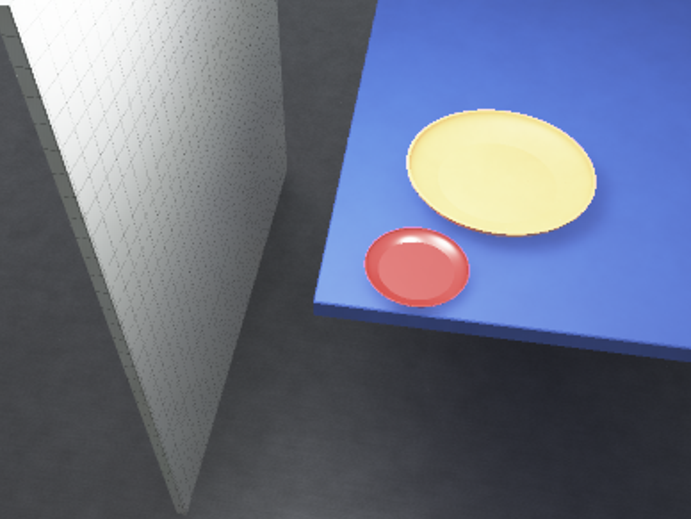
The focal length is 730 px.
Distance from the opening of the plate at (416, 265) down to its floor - 1.0 centimetres
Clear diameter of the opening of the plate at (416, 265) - 13.5 centimetres
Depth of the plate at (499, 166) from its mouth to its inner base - 2.8 centimetres
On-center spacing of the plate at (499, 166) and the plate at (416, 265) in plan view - 21.8 centimetres
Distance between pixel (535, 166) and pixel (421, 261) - 26.7 centimetres
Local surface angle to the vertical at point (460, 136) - 68 degrees
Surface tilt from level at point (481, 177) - 0 degrees
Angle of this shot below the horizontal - 49 degrees
